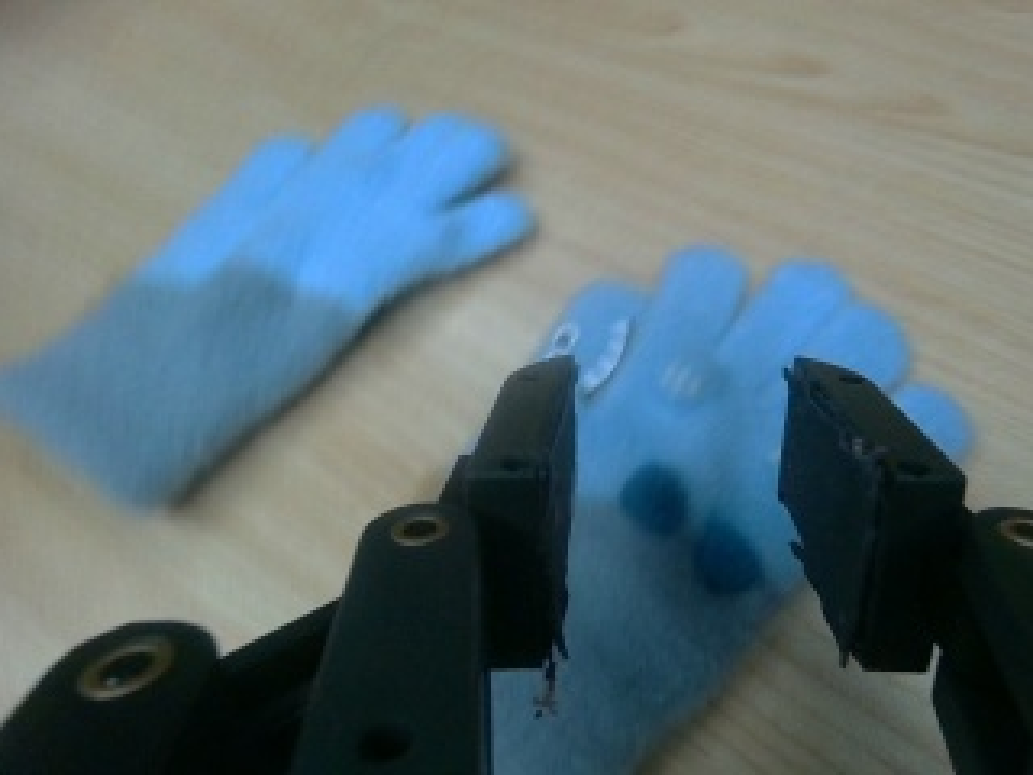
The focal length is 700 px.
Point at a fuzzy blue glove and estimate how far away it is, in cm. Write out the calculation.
Location: (343, 217)
Edges: (49, 449), (482, 123)
Size in pixels = √((482 − 49)² + (449 − 123)²) = 542 px
True size ≈ 12.9 cm
Depth = focal length × true size ÷ size in pixels = 700 × 12.9 ÷ 542 = 16.7 cm
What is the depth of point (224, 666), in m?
0.06
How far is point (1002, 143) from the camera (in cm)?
19.2
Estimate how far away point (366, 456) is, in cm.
15.9
